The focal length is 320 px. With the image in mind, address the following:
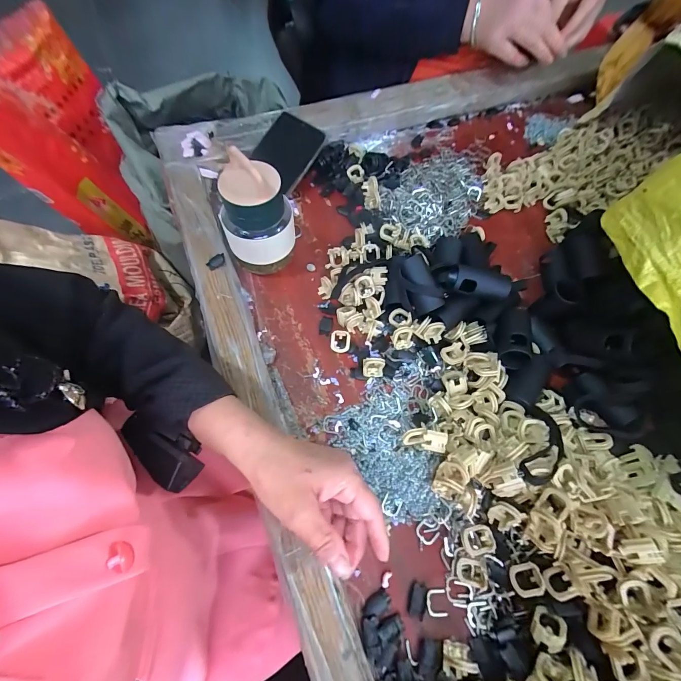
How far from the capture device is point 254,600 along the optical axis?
1.143ft

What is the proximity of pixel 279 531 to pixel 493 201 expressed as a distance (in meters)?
0.483

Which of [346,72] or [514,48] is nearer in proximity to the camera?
[514,48]

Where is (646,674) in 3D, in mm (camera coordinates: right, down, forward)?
(215, 234, 226)

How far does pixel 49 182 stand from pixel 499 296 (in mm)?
922

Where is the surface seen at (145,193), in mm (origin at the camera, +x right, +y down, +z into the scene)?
(-404, -305, 669)

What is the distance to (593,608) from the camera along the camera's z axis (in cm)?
25.1

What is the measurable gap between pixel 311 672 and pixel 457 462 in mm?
194

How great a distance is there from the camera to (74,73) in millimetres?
719

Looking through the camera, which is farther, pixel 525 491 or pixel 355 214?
pixel 355 214

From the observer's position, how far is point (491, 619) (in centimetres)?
26.9

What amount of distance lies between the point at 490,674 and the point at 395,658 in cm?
7.4

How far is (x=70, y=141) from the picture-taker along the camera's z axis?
707mm

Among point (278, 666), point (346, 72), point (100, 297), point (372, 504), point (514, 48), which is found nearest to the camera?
point (372, 504)

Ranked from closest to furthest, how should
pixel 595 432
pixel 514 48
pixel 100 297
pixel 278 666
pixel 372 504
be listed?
pixel 372 504 → pixel 100 297 → pixel 595 432 → pixel 278 666 → pixel 514 48

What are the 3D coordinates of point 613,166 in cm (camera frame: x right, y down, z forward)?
(36.6, -23.3, 43.2)

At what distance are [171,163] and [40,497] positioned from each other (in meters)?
0.455

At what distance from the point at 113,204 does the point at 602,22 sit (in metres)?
1.125

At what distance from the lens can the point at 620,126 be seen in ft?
1.471

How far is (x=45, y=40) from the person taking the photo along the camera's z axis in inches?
26.59

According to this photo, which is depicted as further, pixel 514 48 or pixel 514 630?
pixel 514 48

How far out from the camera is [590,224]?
38.9cm

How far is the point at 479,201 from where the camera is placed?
461mm
